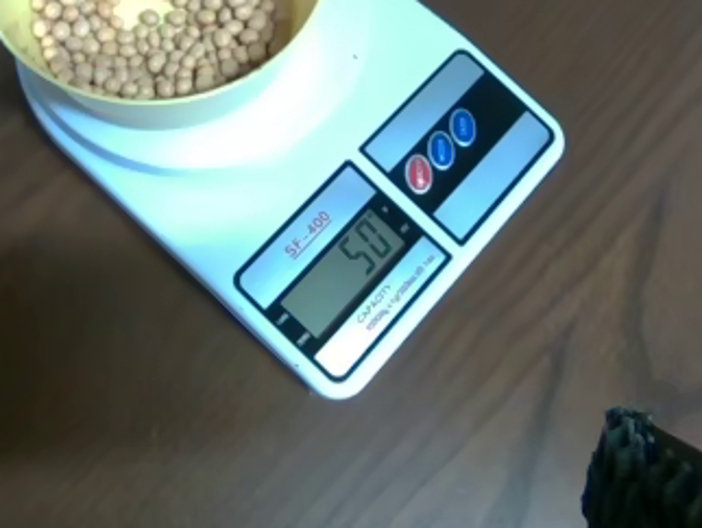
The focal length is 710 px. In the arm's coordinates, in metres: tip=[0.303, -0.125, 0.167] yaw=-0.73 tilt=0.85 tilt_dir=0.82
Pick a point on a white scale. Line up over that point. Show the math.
White scale: pixel (330, 199)
Going straight down, the gripper lands at: (247, 488)
Error right in the picture ~ 0.031 m
Error up in the picture ~ 0.104 m
Picture right, in the arm's axes = (cos(yaw), sin(yaw)) = (cos(-0.73), sin(-0.73)) = (0.745, -0.667)
Picture up, in the arm's axes = (-sin(yaw), cos(yaw)) = (0.667, 0.745)
Move = error right * picture right + error up * picture up = 0.031 * (0.745, -0.667) + 0.104 * (0.667, 0.745) = (0.092, 0.057) m
New position = tip + move = (0.303, -0.125) + (0.092, 0.057) = (0.395, -0.068) m
Distance to move = sqrt(0.092**2 + 0.057**2) = 0.108 m
Lined up before the move (within 0.02 m)? 0.108 >= 0.02, so no
